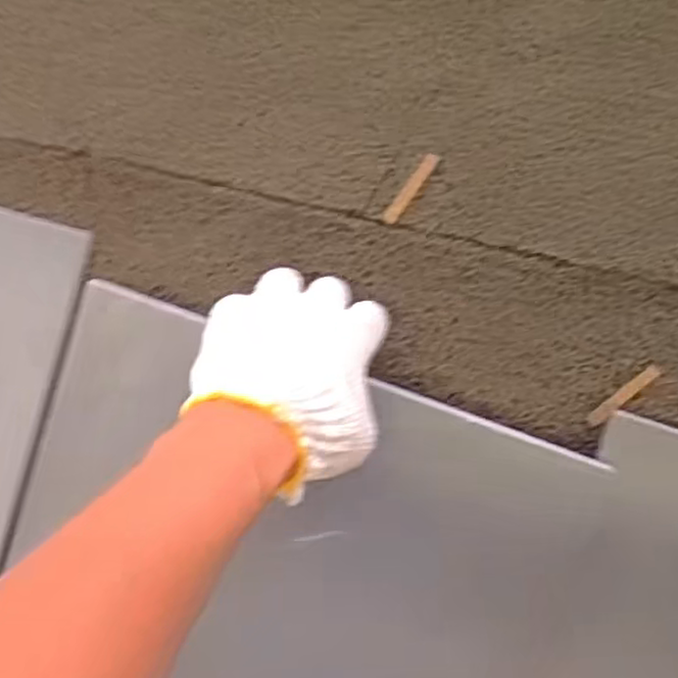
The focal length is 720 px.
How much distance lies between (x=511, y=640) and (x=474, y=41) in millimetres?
406

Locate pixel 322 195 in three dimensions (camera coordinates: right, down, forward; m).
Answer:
(-0.010, -0.089, 0.450)

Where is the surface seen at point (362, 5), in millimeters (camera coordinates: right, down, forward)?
(15, -208, 451)

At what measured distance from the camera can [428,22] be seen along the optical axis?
448mm

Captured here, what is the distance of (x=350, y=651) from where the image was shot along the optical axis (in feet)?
1.829

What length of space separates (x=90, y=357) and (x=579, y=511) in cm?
33.9

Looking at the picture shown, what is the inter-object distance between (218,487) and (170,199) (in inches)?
10.10

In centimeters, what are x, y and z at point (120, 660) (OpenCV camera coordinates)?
(-5.5, 8.1, 18.1)

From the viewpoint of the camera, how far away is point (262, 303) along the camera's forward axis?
0.382 m

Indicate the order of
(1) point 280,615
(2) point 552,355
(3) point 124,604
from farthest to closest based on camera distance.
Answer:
1. (1) point 280,615
2. (2) point 552,355
3. (3) point 124,604

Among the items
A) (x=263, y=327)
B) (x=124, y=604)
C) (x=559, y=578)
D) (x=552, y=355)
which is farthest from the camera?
(x=559, y=578)

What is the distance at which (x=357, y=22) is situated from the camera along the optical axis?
45.0 centimetres

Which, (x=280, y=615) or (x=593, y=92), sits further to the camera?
(x=280, y=615)

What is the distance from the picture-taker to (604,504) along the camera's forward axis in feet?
1.604

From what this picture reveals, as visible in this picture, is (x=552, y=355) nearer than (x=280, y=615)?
Yes

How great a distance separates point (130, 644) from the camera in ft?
0.611

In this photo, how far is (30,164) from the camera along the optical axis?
46.2cm

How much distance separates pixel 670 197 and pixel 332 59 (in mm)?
222

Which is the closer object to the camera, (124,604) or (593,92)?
(124,604)

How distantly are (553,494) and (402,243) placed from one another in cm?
21.6

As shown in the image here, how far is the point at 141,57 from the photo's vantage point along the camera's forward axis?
45.5 cm

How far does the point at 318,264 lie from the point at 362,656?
0.309 m

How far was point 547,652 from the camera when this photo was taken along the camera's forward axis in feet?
1.633
